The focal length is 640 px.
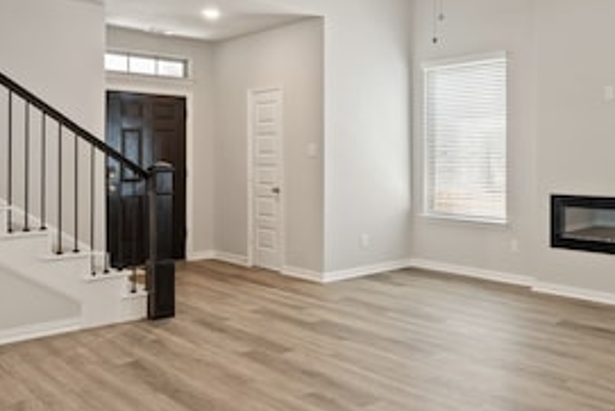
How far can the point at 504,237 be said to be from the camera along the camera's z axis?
6.42 meters

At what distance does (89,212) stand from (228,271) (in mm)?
1635

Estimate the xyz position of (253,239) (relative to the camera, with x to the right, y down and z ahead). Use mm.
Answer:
(-559, 395, 8118)

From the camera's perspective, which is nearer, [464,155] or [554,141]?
[554,141]

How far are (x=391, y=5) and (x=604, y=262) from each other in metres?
3.80

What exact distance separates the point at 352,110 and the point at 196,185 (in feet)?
8.97

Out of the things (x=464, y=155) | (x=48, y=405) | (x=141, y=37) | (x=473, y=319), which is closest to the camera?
(x=48, y=405)

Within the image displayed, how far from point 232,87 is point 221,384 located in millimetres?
5123

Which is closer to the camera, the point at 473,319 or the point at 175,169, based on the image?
the point at 473,319

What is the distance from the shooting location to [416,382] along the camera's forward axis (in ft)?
12.2

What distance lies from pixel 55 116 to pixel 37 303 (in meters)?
1.39

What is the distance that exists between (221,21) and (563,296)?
4.65 m

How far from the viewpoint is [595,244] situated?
5299mm

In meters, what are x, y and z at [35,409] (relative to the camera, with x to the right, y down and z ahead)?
(-1.33, 1.05, 3.83)

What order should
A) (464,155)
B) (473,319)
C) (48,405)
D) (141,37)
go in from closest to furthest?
(48,405) < (473,319) < (464,155) < (141,37)

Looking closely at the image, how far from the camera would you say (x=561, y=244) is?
560cm

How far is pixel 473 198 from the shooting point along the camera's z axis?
22.1ft

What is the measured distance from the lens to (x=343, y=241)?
22.9 ft

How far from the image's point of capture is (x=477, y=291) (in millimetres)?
5972

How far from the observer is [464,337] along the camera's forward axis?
4.54 m

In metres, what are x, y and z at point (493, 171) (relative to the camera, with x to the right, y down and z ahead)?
(1.99, -0.36, 6.48)

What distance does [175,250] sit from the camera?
28.5ft
